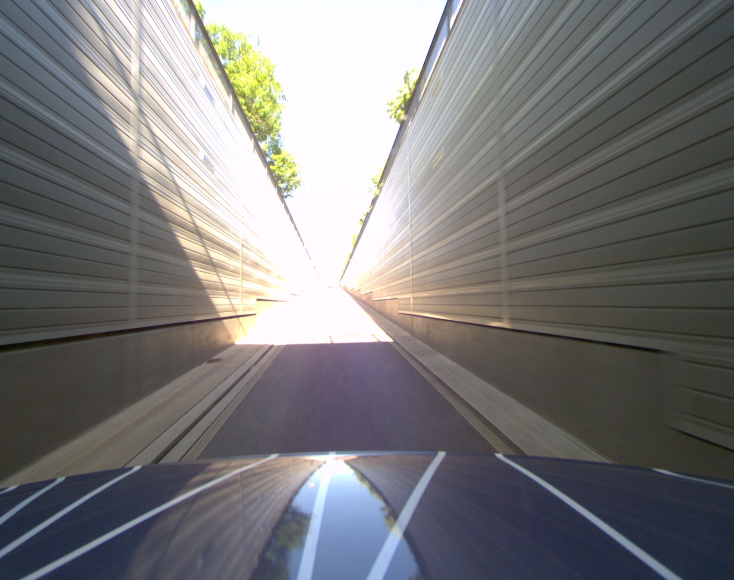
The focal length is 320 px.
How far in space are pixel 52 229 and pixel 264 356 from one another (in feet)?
17.2

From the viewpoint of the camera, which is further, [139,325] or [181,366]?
[181,366]

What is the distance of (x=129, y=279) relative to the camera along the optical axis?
3.91 m

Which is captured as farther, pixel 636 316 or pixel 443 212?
pixel 443 212

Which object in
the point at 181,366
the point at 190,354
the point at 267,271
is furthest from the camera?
the point at 267,271

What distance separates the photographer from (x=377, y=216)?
16.2m

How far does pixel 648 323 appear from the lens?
8.21ft

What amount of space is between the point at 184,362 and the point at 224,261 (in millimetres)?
2936

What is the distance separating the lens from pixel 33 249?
2.58m

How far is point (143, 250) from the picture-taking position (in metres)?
4.20

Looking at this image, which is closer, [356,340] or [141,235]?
[141,235]

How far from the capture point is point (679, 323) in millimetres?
2299

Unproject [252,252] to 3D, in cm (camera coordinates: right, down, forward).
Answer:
(-380, -123, 1030)

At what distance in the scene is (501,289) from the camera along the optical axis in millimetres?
4476

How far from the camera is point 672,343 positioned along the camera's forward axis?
2326 millimetres

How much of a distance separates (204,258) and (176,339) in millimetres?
1877

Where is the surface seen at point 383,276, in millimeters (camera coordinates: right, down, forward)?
(649, -604, 14494)

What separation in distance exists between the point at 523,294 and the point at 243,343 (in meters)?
7.44

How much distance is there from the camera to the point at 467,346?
5.68 m

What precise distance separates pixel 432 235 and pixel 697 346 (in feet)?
17.9

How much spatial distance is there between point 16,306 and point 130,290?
1.51 meters

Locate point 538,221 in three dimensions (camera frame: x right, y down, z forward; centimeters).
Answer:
(180, -72, 369)

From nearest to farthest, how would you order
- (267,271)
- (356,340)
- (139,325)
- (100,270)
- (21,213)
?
(21,213), (100,270), (139,325), (356,340), (267,271)
